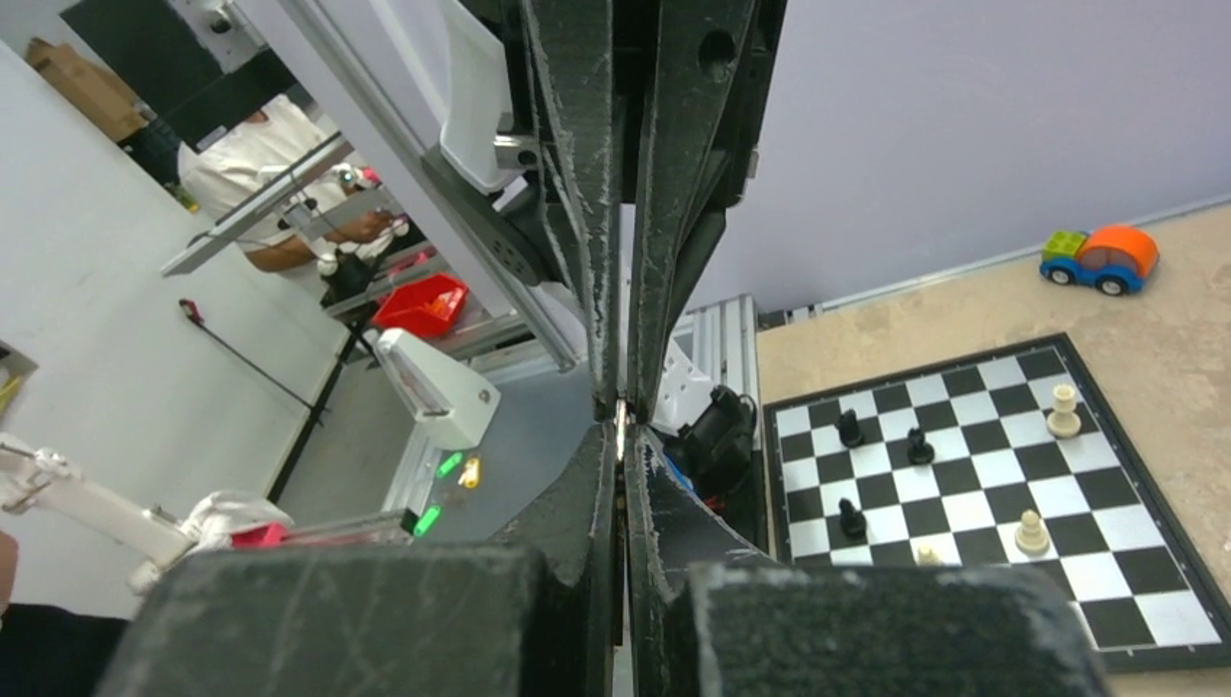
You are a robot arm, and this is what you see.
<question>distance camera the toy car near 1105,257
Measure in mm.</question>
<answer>It's about 647 millimeters away.</answer>
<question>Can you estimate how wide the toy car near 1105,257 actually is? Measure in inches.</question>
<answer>I'd put it at 2.5 inches.</answer>
